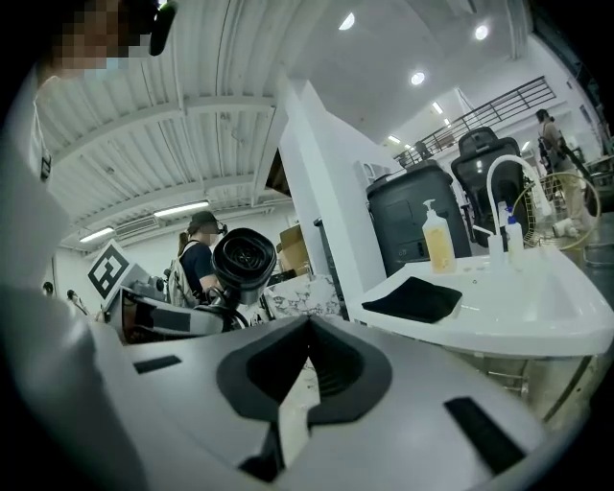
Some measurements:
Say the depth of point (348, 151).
2412mm.
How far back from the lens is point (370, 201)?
974mm.
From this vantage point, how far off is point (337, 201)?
825mm.
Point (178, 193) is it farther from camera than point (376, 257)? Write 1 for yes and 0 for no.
1
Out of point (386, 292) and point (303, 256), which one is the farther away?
Point (303, 256).
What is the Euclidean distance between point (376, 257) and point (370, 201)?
402mm.
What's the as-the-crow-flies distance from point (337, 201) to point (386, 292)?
558mm.
